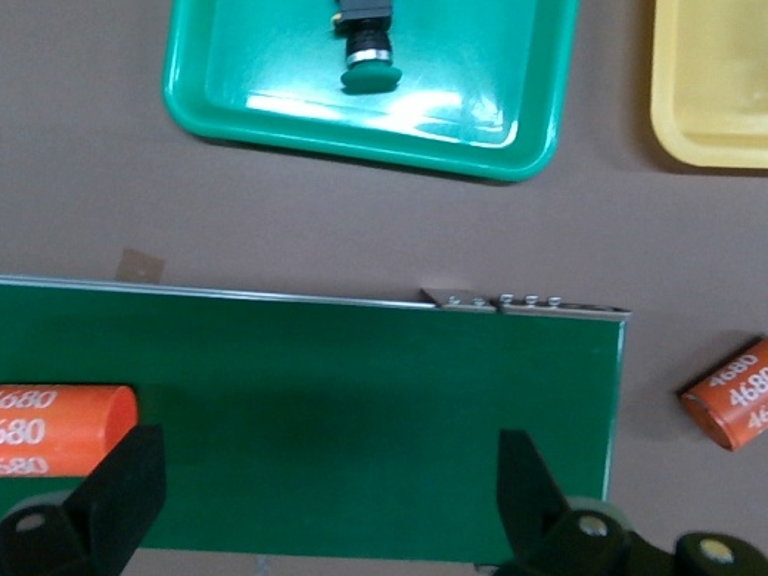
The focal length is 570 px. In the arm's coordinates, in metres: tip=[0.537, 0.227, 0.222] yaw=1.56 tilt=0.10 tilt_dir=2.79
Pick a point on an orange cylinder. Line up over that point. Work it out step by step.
Orange cylinder: at (2, 429)
Where the gripper would land: (343, 336)
Gap right in the image ≈ -0.163 m
Gap up in the image ≈ -0.033 m
Image right, in the arm's axes = (cos(yaw), sin(yaw)) = (cos(1.56), sin(1.56)) = (0.011, 1.000)
Image up, in the arm's axes = (-sin(yaw), cos(yaw)) = (-1.000, 0.011)
Move = gap right · image right + gap up · image up = -0.163 · (0.011, 1.000) + (-0.033) · (-1.000, 0.011) = (0.031, -0.163) m
Target = tip + move = (0.537, 0.227) + (0.031, -0.163) = (0.568, 0.064) m
Length of the move = √(0.031² + (-0.163)²) = 0.166 m
Already lined up (within 0.02 m)? 0.166 ≥ 0.02, so no
